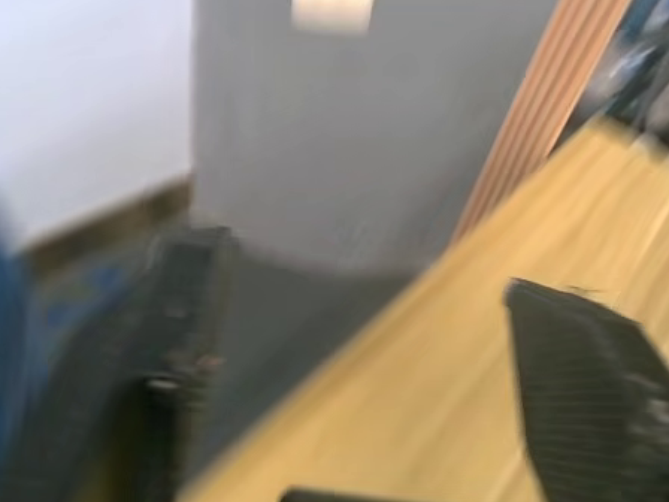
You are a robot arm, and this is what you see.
Depth-wise, of the spot at <457, 378> and the spot at <615, 203>, the nearer is the spot at <457, 378>.
Measured from the camera, the spot at <592, 147> is 47.6 centimetres away.
The spot at <142, 335> lies at roughly 7.1 centimetres from the camera.
For the spot at <102, 477> versus the spot at <347, 356>, the deeper object is the spot at <347, 356>.
